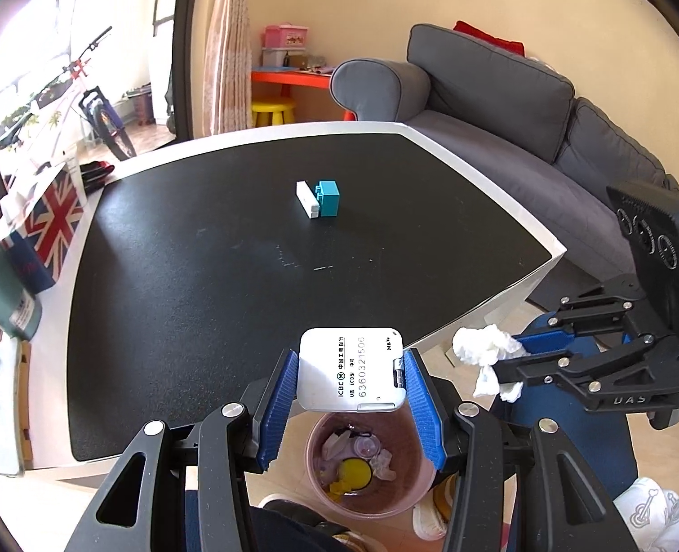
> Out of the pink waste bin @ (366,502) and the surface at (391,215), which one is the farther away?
pink waste bin @ (366,502)
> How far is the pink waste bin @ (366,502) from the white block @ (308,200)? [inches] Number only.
22.2
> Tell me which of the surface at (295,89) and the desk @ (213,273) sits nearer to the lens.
desk @ (213,273)
